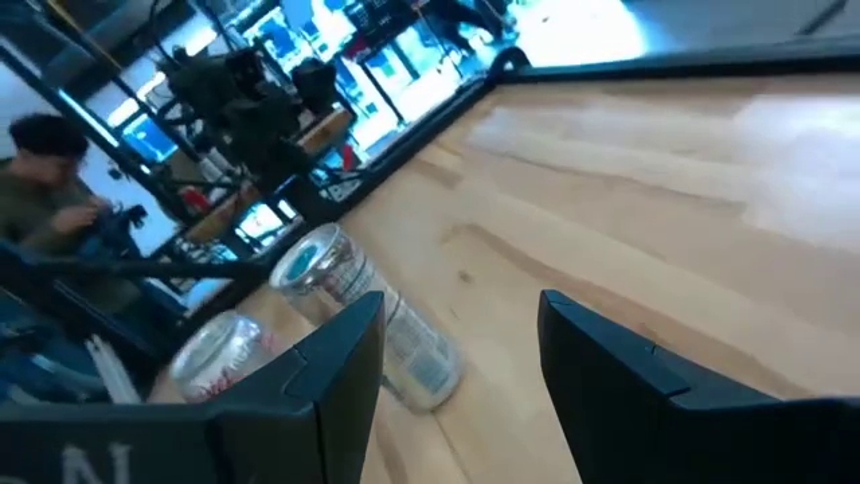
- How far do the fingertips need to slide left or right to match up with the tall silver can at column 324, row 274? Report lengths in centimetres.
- About 6.9 cm to the left.
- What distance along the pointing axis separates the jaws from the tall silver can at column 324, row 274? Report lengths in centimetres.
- The tall silver can at column 324, row 274: 12.1 cm.
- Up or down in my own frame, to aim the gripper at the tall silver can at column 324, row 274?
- Move the gripper down.
